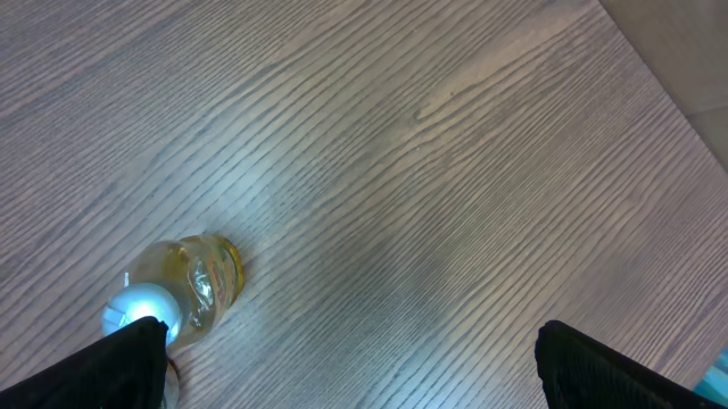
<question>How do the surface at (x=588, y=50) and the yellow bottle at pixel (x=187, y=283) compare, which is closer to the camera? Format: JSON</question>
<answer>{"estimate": "yellow bottle at pixel (x=187, y=283)"}</answer>
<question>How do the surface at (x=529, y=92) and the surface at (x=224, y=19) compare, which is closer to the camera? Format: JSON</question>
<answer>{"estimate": "surface at (x=224, y=19)"}</answer>
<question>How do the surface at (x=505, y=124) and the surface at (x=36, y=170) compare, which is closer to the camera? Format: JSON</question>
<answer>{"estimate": "surface at (x=36, y=170)"}</answer>
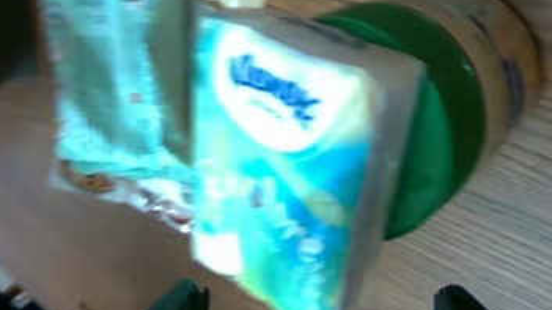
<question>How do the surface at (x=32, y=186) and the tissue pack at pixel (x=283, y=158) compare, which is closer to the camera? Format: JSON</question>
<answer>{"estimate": "tissue pack at pixel (x=283, y=158)"}</answer>
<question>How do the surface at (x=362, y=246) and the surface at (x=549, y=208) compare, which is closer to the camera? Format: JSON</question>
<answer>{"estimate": "surface at (x=362, y=246)"}</answer>
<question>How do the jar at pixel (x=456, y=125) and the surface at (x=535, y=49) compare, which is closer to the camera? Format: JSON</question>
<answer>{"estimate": "jar at pixel (x=456, y=125)"}</answer>
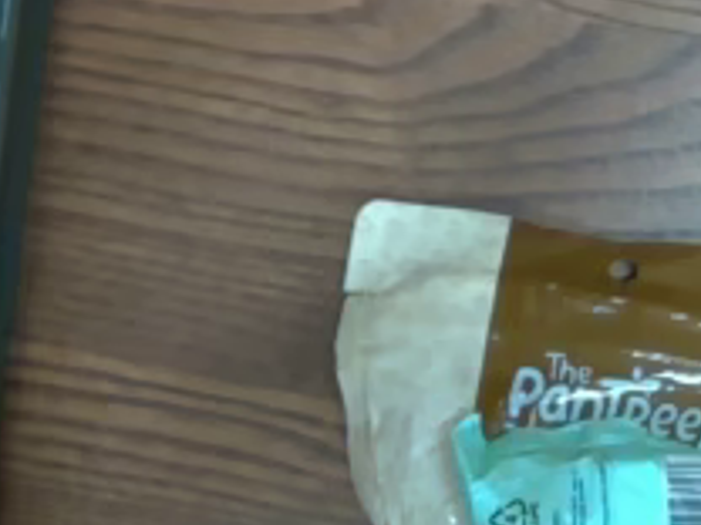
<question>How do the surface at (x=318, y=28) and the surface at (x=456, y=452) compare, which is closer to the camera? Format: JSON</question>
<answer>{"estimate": "surface at (x=456, y=452)"}</answer>
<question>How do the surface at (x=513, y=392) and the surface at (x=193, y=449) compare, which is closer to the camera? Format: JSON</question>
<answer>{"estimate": "surface at (x=513, y=392)"}</answer>
